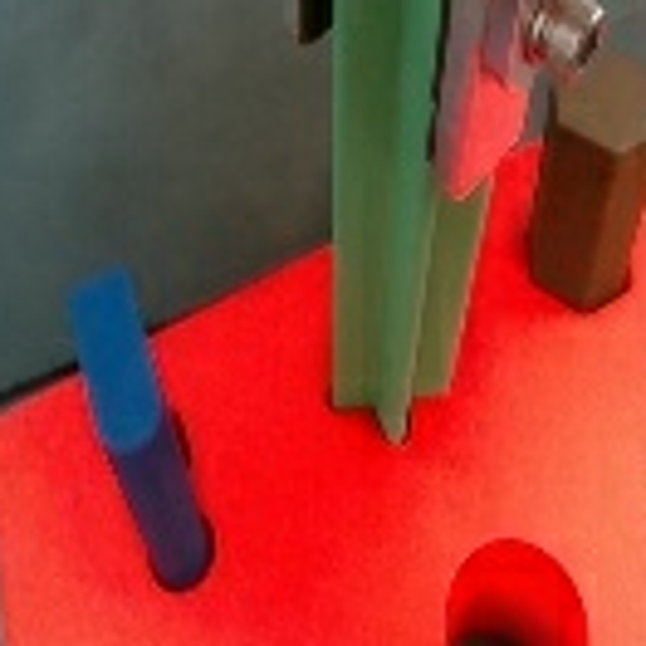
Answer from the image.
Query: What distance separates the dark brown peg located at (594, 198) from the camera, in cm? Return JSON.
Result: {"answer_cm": 20.9}
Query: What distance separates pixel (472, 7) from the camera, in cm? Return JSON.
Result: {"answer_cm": 10.8}
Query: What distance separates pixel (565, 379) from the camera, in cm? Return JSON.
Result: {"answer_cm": 22.8}
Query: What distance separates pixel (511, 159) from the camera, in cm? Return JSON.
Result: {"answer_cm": 28.2}
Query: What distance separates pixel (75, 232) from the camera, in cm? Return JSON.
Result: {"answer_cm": 29.3}
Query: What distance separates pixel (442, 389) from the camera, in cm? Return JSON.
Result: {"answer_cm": 21.6}
